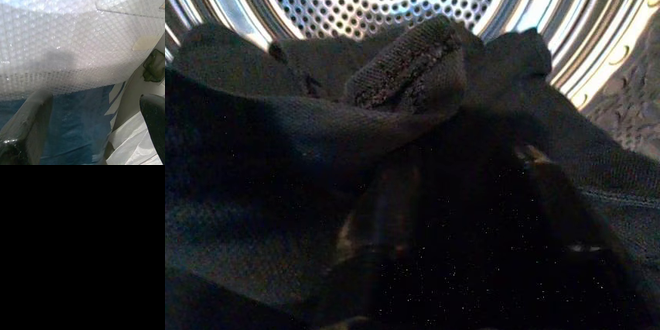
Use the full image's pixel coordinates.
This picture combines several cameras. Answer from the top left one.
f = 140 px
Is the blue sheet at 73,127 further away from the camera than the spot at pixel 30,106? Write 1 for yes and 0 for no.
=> 1
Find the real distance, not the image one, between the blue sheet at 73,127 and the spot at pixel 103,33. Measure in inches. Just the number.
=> 9.9
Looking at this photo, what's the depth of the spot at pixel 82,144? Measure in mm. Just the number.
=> 415
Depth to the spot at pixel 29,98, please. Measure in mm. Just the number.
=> 78
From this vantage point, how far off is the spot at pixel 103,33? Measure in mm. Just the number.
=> 220
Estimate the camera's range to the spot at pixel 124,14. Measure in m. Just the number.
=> 0.216
